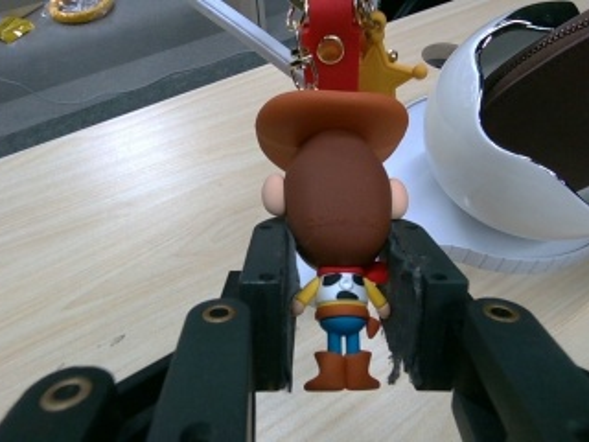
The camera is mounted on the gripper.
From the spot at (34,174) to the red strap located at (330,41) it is 12 in.
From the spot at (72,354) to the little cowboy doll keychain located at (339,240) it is 8 in.
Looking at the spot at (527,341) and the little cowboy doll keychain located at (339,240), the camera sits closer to the spot at (527,341).
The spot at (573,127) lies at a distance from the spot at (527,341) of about 7 in.
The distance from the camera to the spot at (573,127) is 8 in.
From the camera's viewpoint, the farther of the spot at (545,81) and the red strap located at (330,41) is the spot at (545,81).
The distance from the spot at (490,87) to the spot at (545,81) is 1 in.
